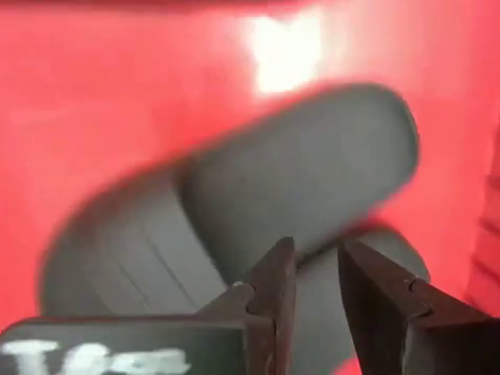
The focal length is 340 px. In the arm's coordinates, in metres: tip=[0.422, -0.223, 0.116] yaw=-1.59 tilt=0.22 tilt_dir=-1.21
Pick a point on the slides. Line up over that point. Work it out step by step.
Slides: pixel (295, 178)
Where the gripper would land: (274, 183)
Error right in the picture: about 0.012 m
Error up in the picture: about 0.002 m
Picture right, in the arm's axes = (cos(yaw), sin(yaw)) = (cos(-1.59), sin(-1.59)) = (-0.019, -1.000)
Picture up, in the arm's axes = (-sin(yaw), cos(yaw)) = (1.000, -0.019)
Move = error right * picture right + error up * picture up = 0.012 * (-0.019, -1.000) + 0.002 * (1.000, -0.019) = (0.002, -0.012) m
Target = tip + move = (0.422, -0.223) + (0.002, -0.012) = (0.424, -0.235) m
Length of the move = sqrt(0.002^2 + (-0.012)^2) = 0.012 m
Lined up before moving (within 0.02 m)? 0.012 < 0.02, so yes
